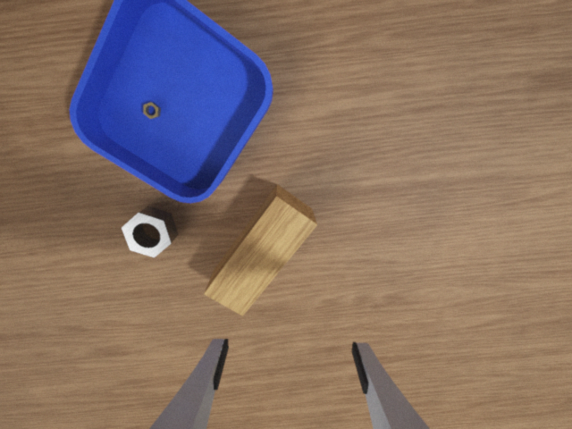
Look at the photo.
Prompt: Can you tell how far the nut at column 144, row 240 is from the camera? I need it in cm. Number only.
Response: 22.5

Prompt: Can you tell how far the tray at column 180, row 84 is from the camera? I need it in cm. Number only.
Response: 19.4

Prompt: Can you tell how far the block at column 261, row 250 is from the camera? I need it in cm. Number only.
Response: 20.0

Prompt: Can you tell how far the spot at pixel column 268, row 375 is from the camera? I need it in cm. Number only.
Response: 28.5

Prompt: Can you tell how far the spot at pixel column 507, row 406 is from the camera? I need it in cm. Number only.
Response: 30.7

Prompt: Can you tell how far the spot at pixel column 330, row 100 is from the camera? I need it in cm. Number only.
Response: 20.2

